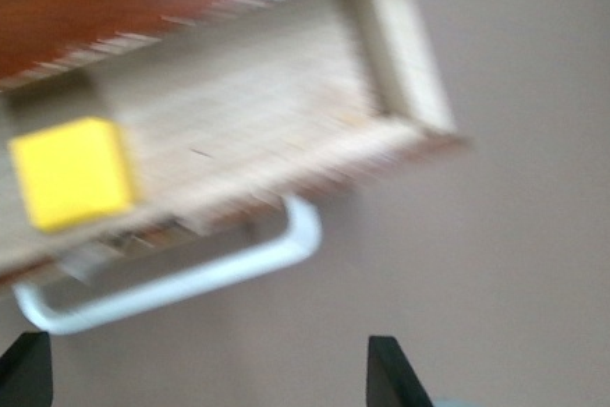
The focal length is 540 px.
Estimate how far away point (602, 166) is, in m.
0.456
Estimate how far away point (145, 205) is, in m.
0.302
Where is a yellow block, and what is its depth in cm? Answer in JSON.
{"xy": [73, 173], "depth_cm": 27.4}
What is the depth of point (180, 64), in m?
0.322
